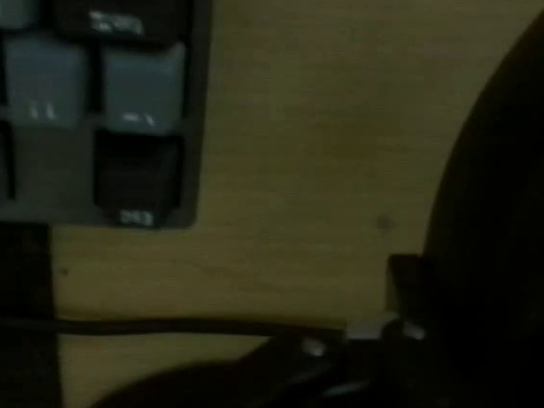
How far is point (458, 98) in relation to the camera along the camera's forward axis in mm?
200

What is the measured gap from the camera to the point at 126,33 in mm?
144

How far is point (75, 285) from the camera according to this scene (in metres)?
0.225

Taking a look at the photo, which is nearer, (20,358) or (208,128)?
(208,128)

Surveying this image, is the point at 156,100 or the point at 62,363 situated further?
the point at 62,363

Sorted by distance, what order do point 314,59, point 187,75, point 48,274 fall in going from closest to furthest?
point 187,75 → point 314,59 → point 48,274

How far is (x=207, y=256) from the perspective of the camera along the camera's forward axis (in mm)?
223

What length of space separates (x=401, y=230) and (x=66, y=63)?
120 mm

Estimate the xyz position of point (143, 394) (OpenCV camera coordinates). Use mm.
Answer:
(-45, 67, 251)

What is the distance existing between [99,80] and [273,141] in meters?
0.062

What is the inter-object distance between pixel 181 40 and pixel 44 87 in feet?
0.096

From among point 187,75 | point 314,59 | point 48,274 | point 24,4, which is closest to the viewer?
point 24,4

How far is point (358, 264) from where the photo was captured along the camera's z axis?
0.760 feet

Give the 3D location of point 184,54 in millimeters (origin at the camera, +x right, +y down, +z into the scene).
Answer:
(-19, -32, 156)

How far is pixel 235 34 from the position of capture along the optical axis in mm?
183

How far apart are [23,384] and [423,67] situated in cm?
16.8

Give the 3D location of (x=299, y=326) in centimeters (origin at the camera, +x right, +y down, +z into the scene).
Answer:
(1.0, 4.3, 24.4)

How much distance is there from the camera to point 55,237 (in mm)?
214

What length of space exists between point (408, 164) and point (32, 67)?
11.1 cm

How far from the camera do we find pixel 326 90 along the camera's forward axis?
7.66 inches

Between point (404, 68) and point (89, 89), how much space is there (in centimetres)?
8.6

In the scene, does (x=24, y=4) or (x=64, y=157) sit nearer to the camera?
(x=24, y=4)

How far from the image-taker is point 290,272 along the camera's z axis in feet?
0.756
